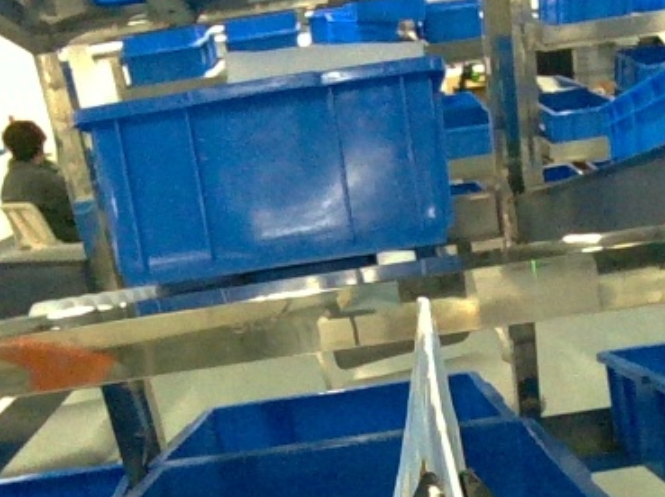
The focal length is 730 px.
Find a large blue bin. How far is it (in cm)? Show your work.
Location: (298, 168)
Opposite edges: (102, 198), (444, 148)
Apparent size = √((444 − 102)² + (198 − 148)²) = 346 px
Physical size ≈ 32.3 cm
Depth = focal length × physical size ÷ apparent size = 730 × 32.3 ÷ 346 = 68.1 cm
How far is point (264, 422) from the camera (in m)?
1.209
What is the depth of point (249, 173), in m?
0.677
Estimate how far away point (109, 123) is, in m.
0.667
